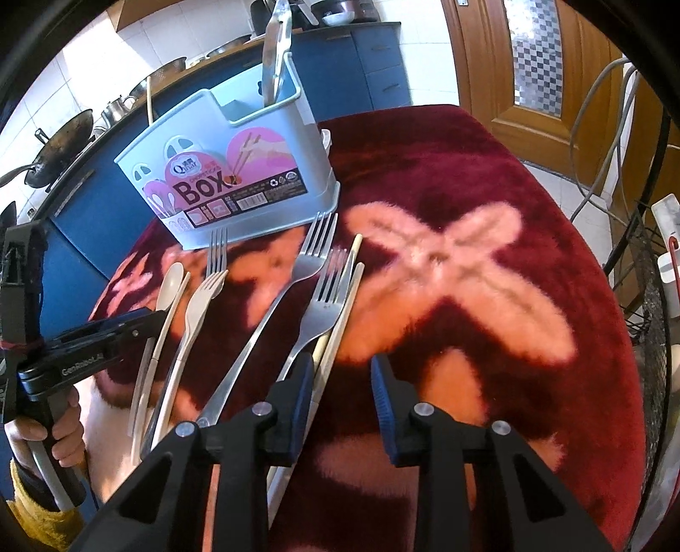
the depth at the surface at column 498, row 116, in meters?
0.922 m
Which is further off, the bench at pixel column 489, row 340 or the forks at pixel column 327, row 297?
the forks
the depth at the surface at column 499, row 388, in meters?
0.096 m
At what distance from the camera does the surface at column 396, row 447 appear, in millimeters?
67 mm
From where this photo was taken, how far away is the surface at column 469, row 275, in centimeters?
13.9 cm
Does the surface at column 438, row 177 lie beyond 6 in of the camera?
yes
